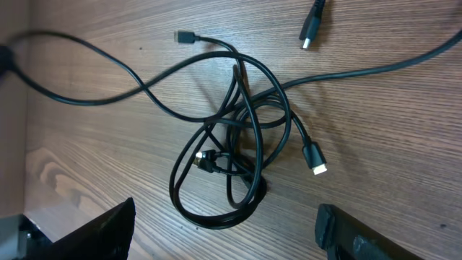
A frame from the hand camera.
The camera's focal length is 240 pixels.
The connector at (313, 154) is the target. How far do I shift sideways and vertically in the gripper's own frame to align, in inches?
3.3 right, 1.9 down
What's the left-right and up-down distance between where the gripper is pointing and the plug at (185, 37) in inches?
2.5 left, 2.1 up
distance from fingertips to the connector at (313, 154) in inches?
6.3
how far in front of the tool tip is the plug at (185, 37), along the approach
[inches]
11.3
